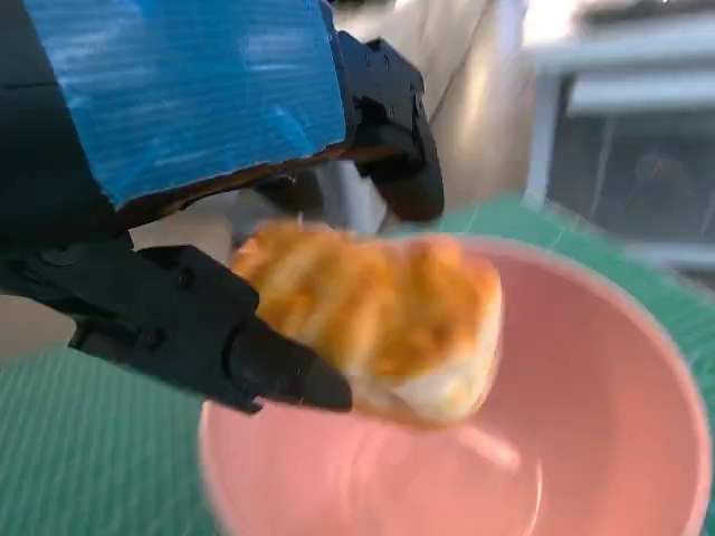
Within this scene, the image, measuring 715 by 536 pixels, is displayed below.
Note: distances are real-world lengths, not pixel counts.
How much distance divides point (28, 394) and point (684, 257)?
4.201ft

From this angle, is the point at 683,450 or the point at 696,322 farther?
the point at 696,322

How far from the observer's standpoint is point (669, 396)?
0.543 feet

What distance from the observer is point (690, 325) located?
30.5 centimetres

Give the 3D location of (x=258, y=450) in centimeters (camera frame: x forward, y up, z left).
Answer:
(18.9, -7.8, 4.2)

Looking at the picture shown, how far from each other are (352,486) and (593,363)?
0.136 m

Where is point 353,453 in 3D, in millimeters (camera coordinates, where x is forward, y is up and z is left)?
(240, -101, 1)

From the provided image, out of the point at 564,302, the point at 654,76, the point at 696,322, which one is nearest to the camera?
the point at 564,302

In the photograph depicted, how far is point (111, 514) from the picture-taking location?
0.250 meters

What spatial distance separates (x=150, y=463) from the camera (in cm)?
27.3

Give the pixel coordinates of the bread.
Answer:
(374, 318)

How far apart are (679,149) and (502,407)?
37.45 inches

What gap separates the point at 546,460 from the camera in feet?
0.734

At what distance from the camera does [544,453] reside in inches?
8.89

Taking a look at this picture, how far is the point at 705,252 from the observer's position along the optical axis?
1029 millimetres

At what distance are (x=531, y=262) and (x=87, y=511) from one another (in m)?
0.288

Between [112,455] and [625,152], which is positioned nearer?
[112,455]

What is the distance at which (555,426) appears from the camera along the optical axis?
0.734 ft
